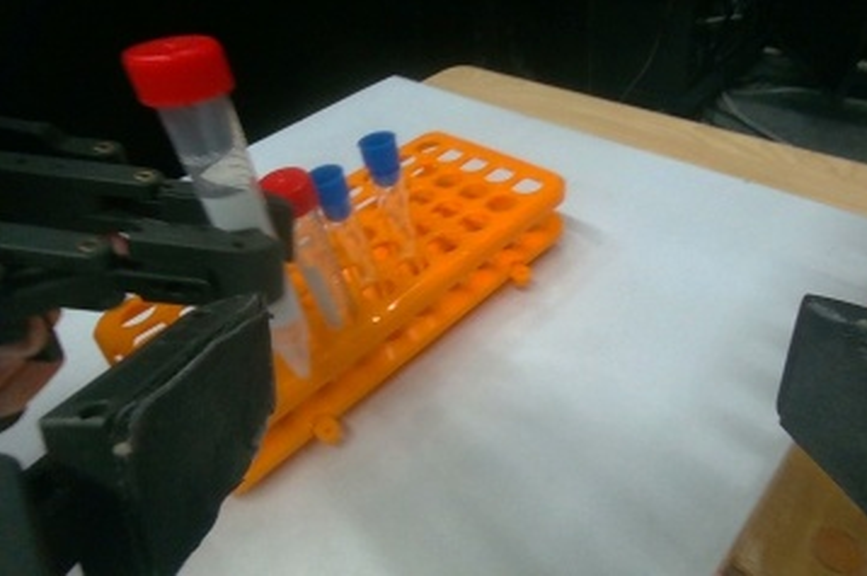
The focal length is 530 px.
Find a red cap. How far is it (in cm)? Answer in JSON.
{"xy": [178, 66], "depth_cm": 12.3}
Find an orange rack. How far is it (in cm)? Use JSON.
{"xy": [485, 194], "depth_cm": 30.7}
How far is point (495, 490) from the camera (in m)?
0.226
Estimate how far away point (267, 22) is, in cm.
103.7
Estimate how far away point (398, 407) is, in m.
0.264
